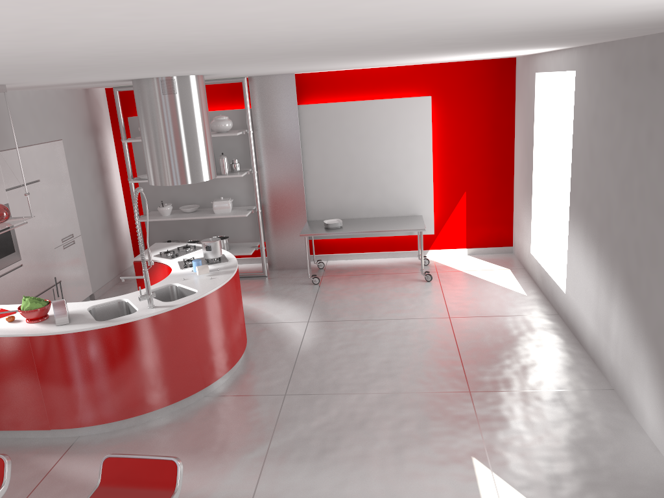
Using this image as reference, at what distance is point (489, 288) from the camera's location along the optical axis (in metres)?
6.76

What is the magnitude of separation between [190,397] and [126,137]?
15.3ft

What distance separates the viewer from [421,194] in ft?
25.0

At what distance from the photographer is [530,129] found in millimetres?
6766

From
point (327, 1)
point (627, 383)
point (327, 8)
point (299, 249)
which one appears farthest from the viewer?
point (299, 249)

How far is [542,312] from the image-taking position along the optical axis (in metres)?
5.99

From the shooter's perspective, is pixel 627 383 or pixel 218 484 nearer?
pixel 218 484

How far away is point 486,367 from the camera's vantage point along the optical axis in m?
4.96

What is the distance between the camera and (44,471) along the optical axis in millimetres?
3999

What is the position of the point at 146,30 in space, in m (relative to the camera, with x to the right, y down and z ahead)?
(-0.45, -0.53, 1.41)

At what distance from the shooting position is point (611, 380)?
4.53 meters

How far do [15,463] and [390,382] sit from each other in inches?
113

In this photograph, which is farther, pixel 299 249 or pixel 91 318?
pixel 299 249

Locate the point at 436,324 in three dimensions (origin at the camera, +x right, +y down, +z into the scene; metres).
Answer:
(1.07, 0.77, 5.89)

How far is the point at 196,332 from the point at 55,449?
51.3 inches

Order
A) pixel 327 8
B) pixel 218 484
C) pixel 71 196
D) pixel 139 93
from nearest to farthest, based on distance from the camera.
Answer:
pixel 327 8 → pixel 218 484 → pixel 139 93 → pixel 71 196

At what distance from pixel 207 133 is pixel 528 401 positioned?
3.61 meters

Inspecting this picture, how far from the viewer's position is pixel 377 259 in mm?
8193

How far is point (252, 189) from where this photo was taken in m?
7.79

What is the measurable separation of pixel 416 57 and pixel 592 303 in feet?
8.36

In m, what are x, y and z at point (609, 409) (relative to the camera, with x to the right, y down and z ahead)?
(2.05, 1.18, 4.23)

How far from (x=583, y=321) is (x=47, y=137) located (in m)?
5.95

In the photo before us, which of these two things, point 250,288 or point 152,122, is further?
point 250,288
